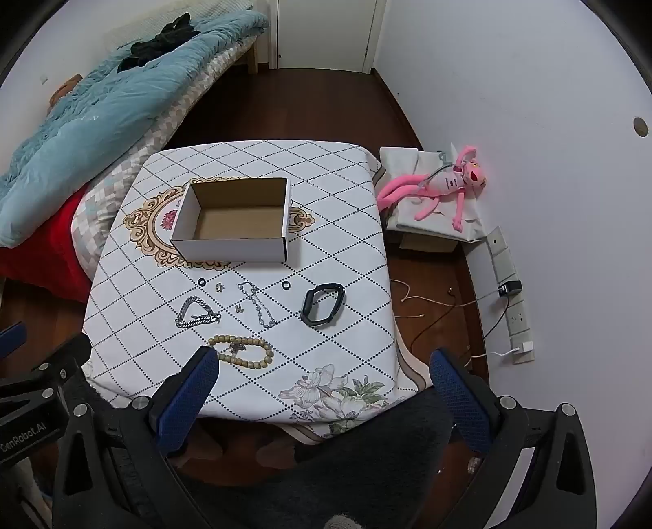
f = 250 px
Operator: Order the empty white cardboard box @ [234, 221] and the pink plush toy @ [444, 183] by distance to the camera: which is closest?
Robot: empty white cardboard box
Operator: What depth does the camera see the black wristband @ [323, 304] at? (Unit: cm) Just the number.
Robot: 37.5
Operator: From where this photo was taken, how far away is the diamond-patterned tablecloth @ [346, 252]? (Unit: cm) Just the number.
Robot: 41.5
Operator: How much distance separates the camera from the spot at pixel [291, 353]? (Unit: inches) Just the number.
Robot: 13.4
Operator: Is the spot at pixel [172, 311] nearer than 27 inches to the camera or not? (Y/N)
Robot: Y
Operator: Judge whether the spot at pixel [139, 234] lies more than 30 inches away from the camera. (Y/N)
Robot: N
